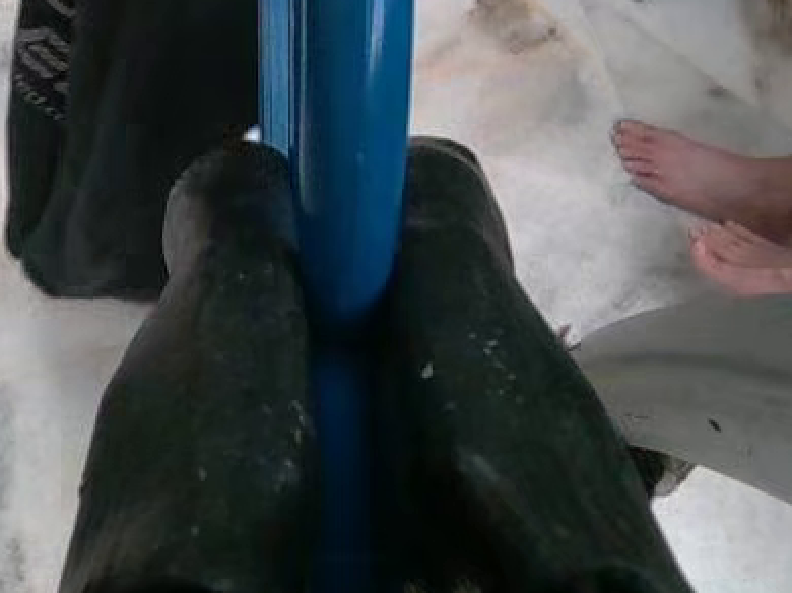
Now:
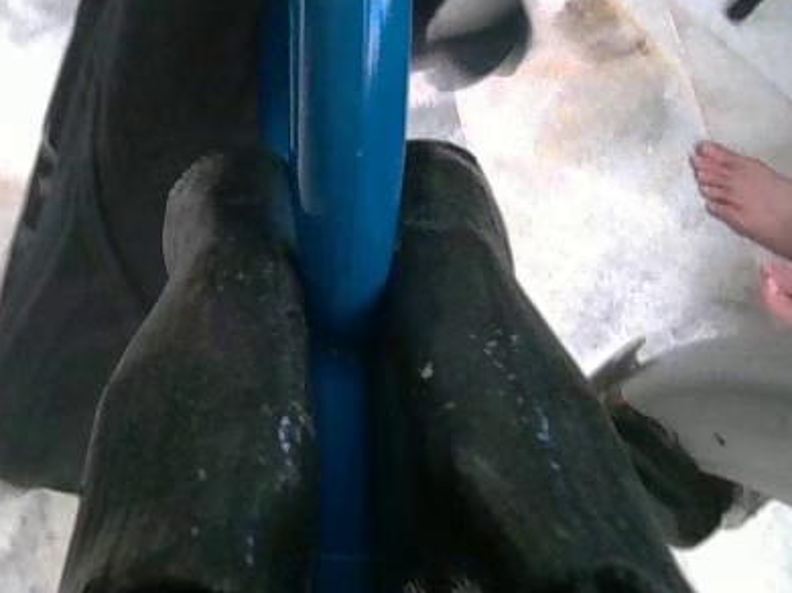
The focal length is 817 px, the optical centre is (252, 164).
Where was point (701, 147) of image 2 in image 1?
[620, 124]
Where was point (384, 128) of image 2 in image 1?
on the gripper
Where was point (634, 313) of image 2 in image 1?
[575, 293]
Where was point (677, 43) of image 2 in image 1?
[586, 26]
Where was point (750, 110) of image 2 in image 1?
[662, 83]
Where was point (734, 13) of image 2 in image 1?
out of view
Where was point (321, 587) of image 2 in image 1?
on the gripper
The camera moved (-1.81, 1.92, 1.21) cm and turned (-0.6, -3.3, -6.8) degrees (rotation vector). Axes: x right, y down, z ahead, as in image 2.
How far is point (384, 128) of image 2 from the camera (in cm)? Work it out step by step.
Same point in image 1: it moves with the camera, so can't triangulate
Depth ≈ 7.0 cm
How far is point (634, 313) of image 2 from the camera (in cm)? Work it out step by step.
Same point in image 1: (575, 293)
Lens distortion: small
With the camera's turn undone = (575, 293) rotated by (0.6, 3.3, 6.8) degrees = (612, 328)
Disparity in x = 612 - 634 = -22 px
Pixels from centre = 612 - 252 = 360 px
Depth = (focal length · move right - pixels from centre · move ahead) / disparity = (817 · (-1.81) - 360 · 1.21) / (-22) = (-1478.77 - 435.6) / (-22) = -1914.37 / (-22) = 87.0 cm
